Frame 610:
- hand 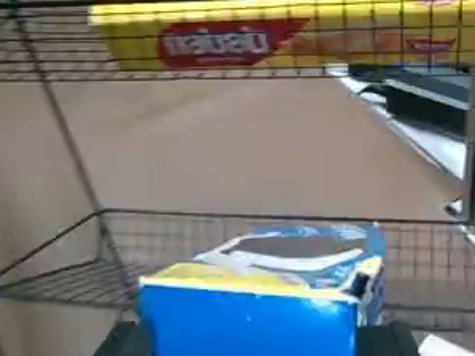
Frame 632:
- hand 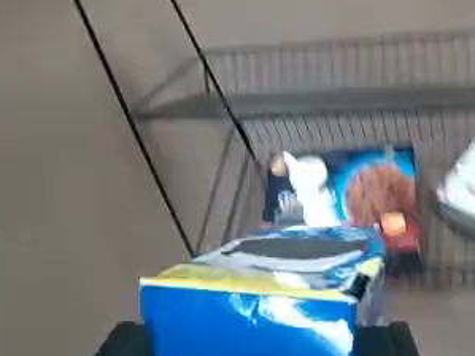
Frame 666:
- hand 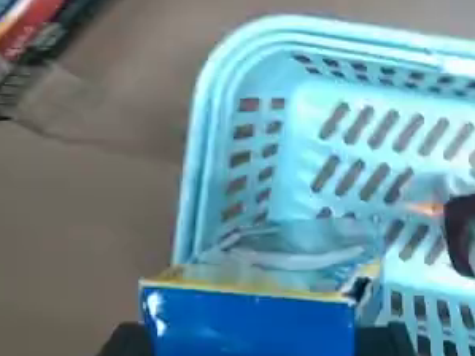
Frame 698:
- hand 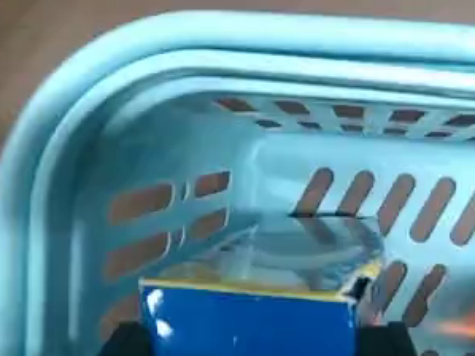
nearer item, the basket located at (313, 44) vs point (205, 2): the basket located at (313, 44)
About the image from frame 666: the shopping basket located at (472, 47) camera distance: 34 cm
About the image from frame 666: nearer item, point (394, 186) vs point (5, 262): point (394, 186)
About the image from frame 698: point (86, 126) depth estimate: 17 cm
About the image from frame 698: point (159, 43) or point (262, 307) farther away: point (159, 43)
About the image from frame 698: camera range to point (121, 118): 18 cm
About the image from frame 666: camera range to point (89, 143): 60 cm
